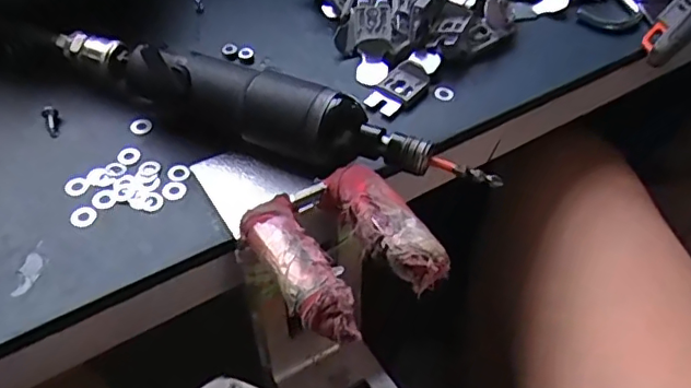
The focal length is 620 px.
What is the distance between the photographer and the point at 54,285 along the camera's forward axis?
0.948 feet

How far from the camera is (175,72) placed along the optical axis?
1.089ft

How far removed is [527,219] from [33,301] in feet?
1.196

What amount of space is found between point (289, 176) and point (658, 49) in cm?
26.6

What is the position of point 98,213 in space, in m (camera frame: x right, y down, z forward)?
(-0.127, 0.010, 0.318)

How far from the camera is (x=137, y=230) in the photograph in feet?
1.023

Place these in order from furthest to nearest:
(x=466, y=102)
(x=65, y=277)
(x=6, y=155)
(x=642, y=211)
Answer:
(x=642, y=211), (x=466, y=102), (x=6, y=155), (x=65, y=277)

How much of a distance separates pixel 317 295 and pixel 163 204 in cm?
11.5

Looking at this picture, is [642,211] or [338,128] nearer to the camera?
[338,128]

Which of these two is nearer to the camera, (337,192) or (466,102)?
(337,192)

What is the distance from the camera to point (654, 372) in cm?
40.1

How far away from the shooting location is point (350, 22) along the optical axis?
1.352ft

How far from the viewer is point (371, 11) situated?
406 millimetres

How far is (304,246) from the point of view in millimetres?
273

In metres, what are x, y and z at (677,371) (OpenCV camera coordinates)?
(0.214, 0.114, 0.398)

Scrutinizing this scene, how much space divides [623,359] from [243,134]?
0.287m

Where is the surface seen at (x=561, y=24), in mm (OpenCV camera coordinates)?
(160, -126, 455)

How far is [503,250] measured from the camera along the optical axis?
1.770 feet

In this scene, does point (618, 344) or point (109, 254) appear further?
point (618, 344)

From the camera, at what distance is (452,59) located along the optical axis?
41.0 cm

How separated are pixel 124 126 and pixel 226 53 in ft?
0.286

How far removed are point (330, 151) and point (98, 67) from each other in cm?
15.4

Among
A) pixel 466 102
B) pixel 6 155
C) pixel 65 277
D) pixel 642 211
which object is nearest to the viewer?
pixel 65 277
